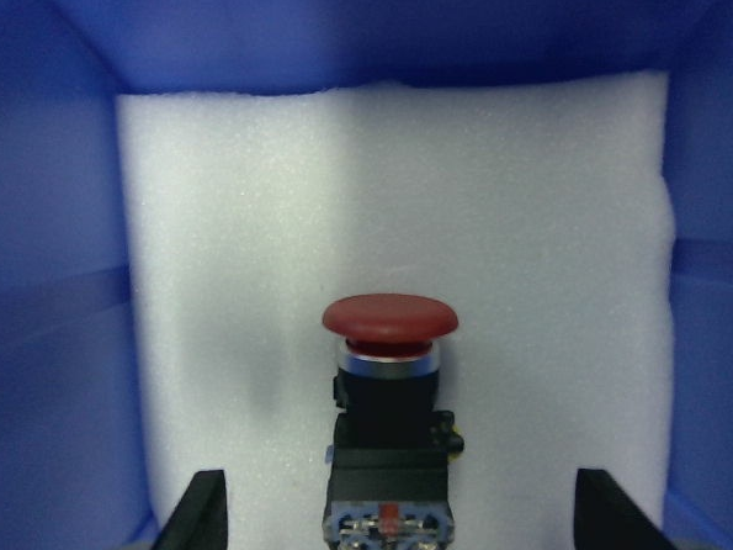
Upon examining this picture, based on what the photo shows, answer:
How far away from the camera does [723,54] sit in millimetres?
150

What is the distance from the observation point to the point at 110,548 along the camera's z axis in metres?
0.16

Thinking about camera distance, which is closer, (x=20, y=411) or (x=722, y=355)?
(x=20, y=411)

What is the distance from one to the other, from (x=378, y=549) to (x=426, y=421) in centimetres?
3.8

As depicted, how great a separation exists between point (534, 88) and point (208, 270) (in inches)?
4.61

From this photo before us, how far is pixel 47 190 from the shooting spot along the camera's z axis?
0.466ft

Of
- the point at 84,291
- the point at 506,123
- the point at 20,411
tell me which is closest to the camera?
the point at 20,411

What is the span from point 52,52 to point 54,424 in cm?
9.4

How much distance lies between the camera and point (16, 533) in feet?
0.42

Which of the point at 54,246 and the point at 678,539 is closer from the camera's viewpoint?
the point at 54,246

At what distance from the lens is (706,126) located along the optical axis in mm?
160

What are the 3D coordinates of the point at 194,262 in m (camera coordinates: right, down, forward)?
(-0.055, -0.004, 0.182)

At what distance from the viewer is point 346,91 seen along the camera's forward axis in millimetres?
177

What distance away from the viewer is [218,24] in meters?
0.15

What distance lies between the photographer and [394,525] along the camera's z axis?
0.16m

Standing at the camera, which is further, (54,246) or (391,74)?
(391,74)

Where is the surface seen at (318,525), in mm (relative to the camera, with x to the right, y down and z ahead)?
(-16, 85, 193)

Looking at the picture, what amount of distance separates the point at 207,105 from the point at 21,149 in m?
0.06

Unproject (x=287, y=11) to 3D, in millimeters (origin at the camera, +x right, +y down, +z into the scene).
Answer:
(-21, -69, 150)

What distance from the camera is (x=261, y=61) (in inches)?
6.56

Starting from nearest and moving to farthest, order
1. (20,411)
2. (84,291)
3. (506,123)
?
(20,411), (84,291), (506,123)

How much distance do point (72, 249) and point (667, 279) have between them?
0.18 m

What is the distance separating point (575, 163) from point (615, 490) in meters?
0.10
